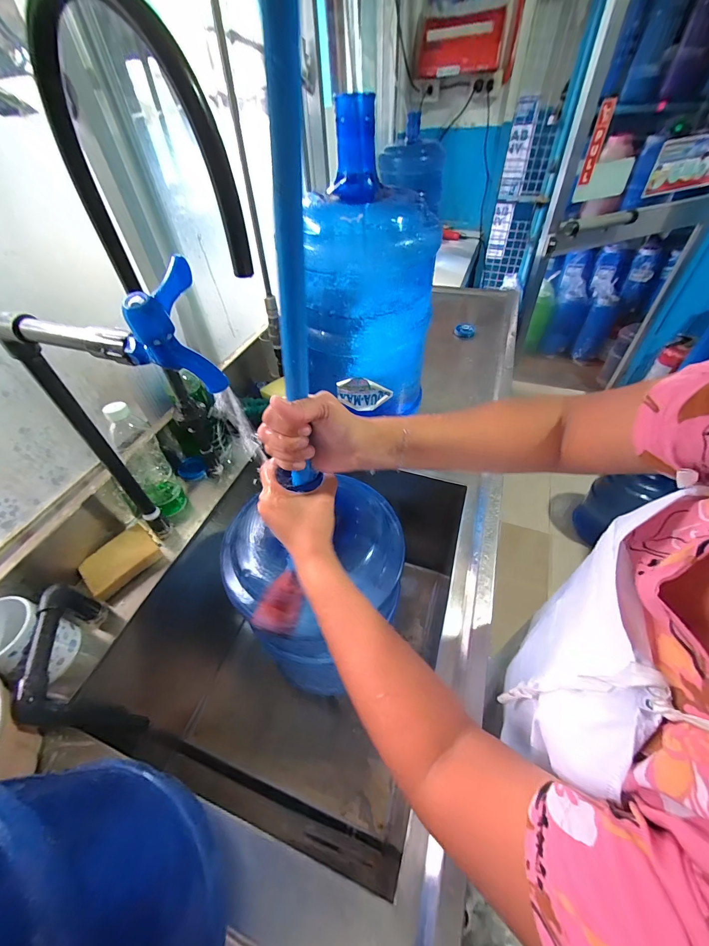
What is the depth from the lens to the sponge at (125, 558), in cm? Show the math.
Opposite edges: (86, 586), (153, 536)
Physical size across the view ≈ 13.2 cm
Apparent size = √((153 - 86)² + (586 - 536)²) = 84 px
Focal length ≈ 340 px
Depth = focal length · physical size / apparent size = 340 · 13.2 / 84 = 53.4 cm
